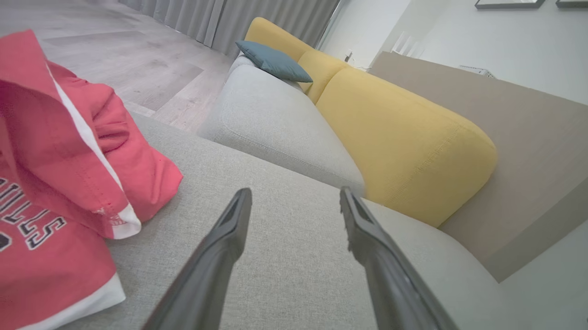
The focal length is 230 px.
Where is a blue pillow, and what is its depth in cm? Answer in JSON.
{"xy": [272, 61], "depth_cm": 158.6}
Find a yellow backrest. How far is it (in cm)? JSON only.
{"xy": [423, 154], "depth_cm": 70.2}
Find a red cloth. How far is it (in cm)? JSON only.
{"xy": [84, 166], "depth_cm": 15.7}
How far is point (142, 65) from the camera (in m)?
1.508
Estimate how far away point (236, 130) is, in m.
0.615
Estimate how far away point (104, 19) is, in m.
1.907
